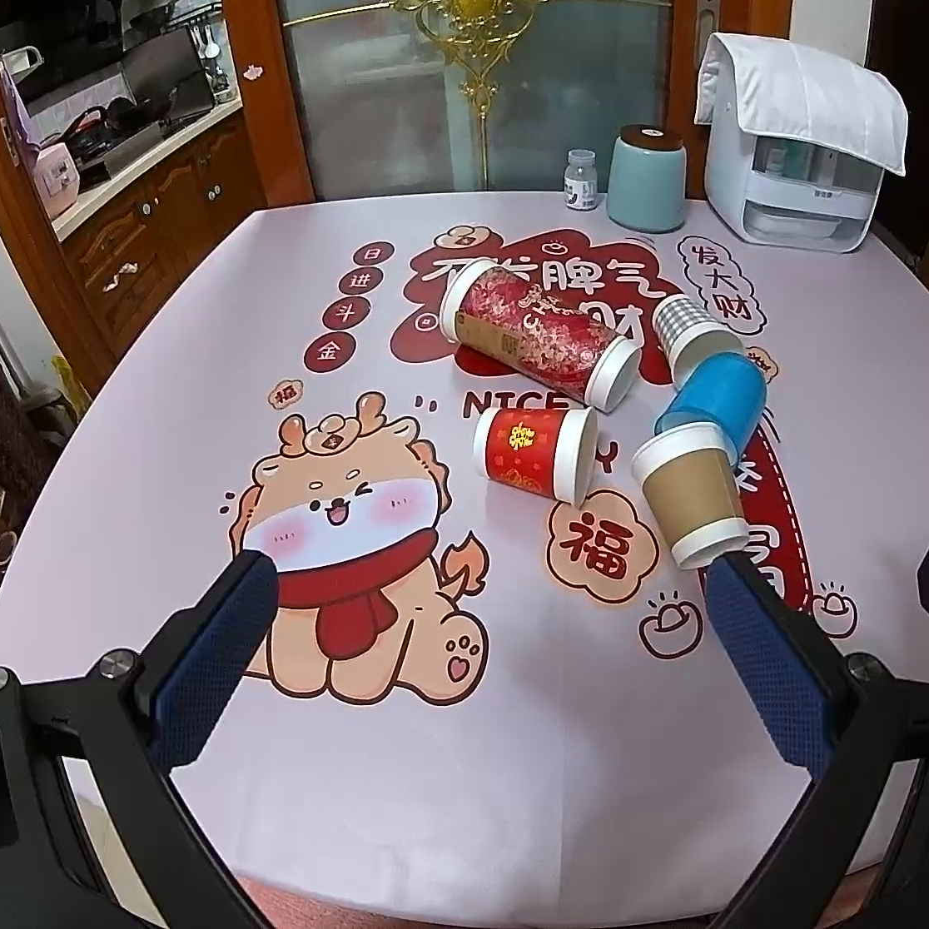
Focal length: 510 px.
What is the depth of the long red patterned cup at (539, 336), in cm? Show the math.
Actual span ≈ 6.9 cm
Edges: (523, 373), (556, 300)
Span in the image = sqrt((556 - 523)^2 + (373 - 300)^2) = 80 px
Distance from the camera = focal length * actual span / span in the image = 510 * 6.9 / 80 = 44.0 cm
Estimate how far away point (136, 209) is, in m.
1.293
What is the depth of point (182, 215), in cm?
154.1
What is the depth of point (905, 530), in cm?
32.8
